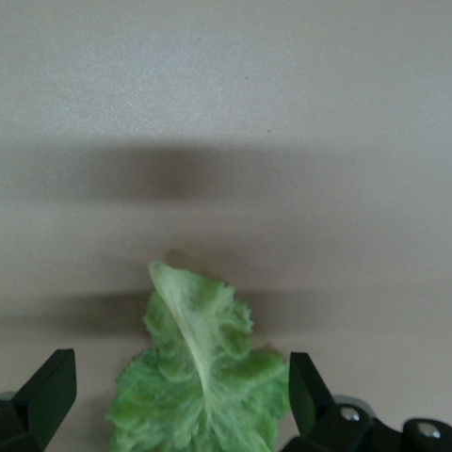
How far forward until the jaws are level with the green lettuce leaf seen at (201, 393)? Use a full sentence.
The approach-axis offset between the TCP and the green lettuce leaf seen at (201, 393) is 1.8 in.
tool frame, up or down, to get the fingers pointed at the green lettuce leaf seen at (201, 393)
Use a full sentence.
In gripper coordinates, the vertical direction toward the green lettuce leaf seen at (201, 393) is down.
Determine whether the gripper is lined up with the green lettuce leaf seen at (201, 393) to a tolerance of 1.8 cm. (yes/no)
no
